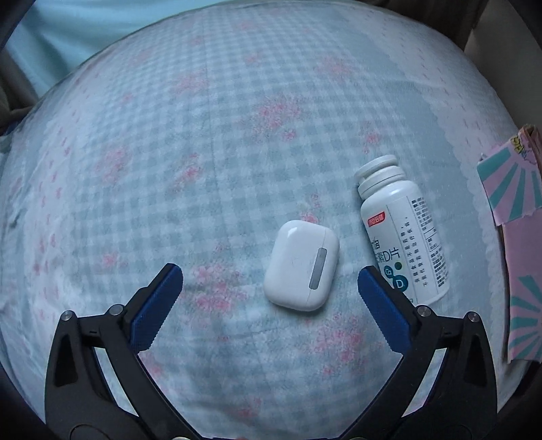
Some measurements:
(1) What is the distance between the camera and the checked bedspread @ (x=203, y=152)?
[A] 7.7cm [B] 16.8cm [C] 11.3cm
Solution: [B] 16.8cm
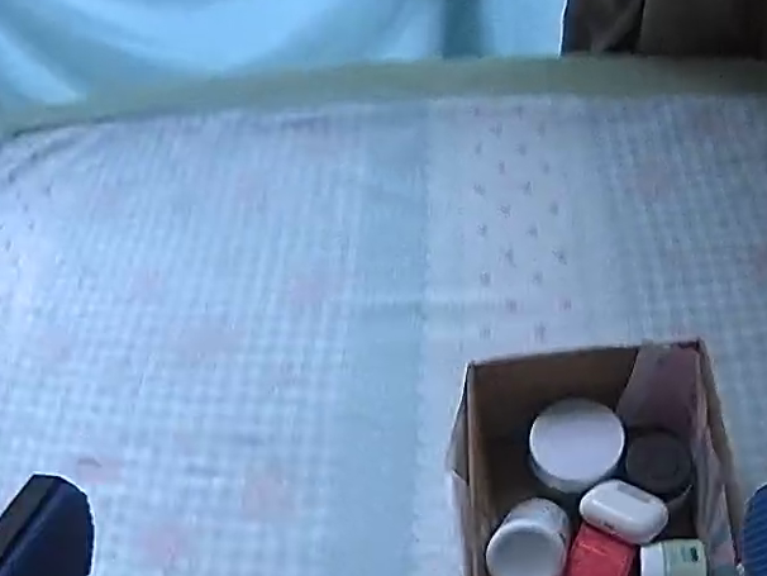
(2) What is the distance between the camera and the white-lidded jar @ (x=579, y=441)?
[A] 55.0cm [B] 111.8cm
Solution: [A] 55.0cm
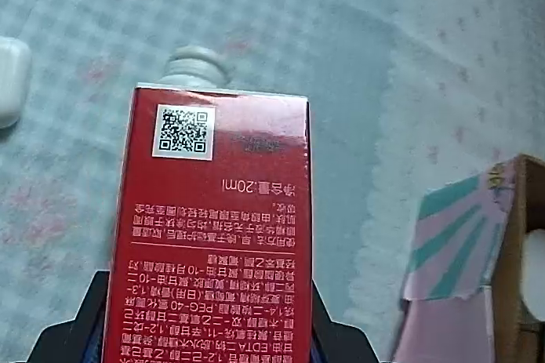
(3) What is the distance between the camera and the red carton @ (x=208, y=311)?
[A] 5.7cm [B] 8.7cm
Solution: [B] 8.7cm
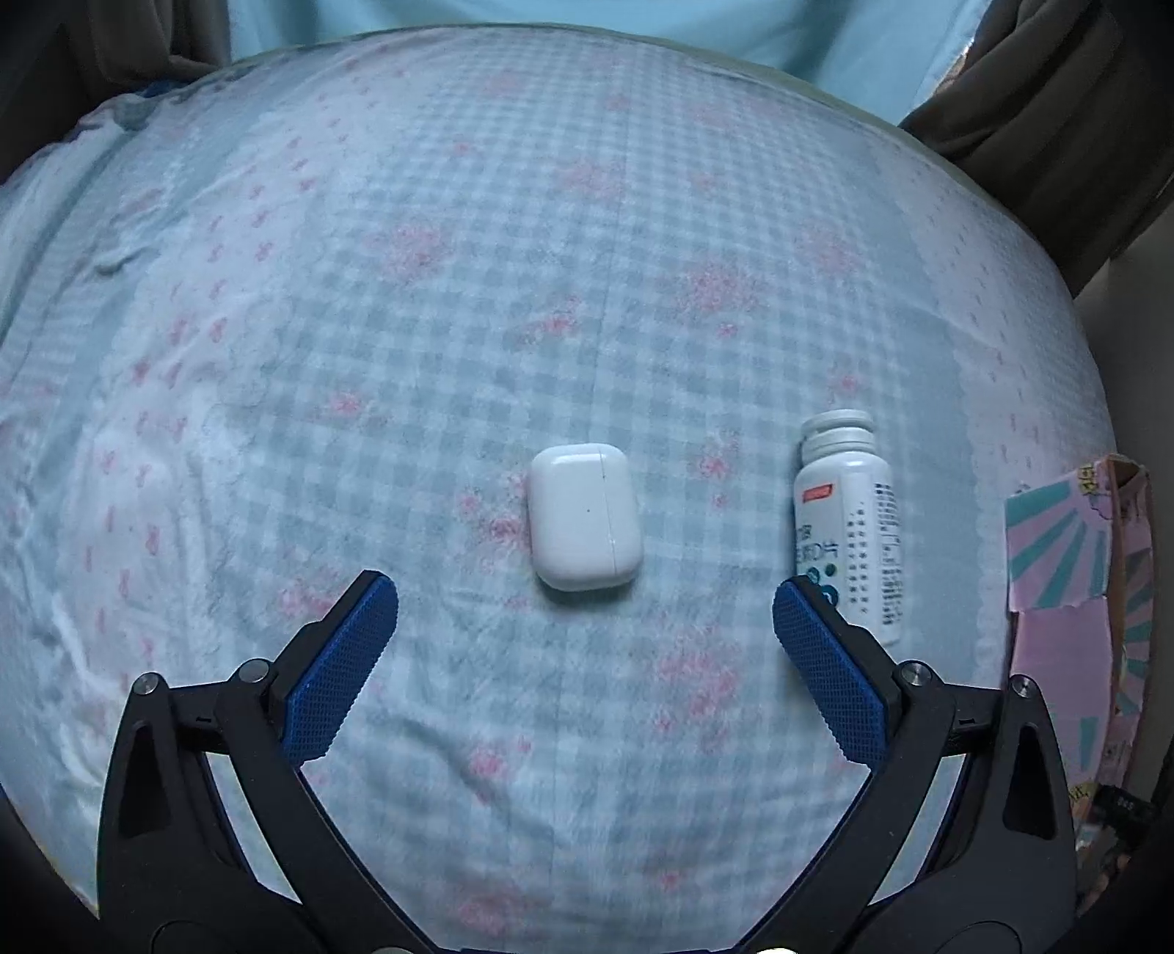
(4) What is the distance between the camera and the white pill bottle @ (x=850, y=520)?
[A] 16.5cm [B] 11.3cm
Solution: [A] 16.5cm
